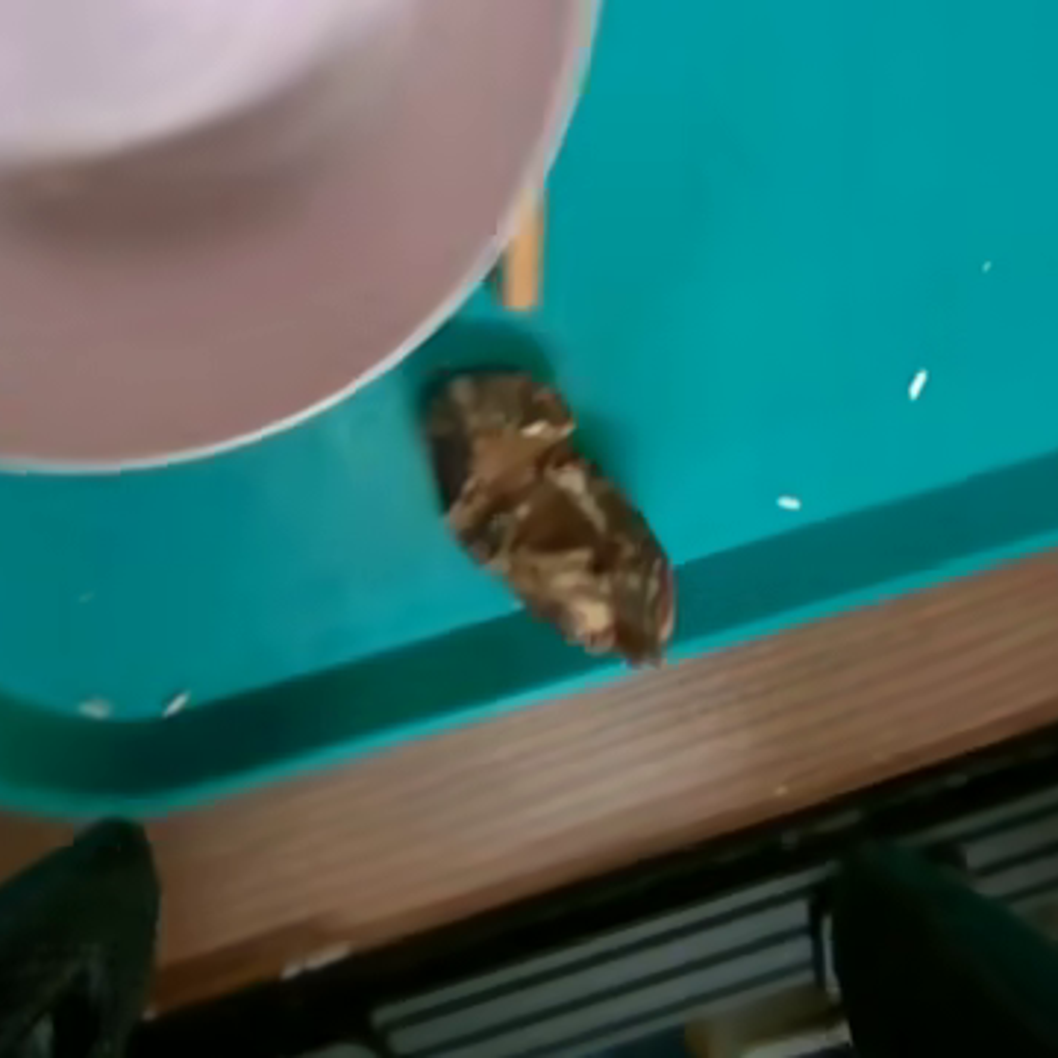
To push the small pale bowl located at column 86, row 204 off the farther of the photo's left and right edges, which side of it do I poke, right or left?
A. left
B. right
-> A
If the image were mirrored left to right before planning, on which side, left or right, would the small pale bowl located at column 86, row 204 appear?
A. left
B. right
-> B
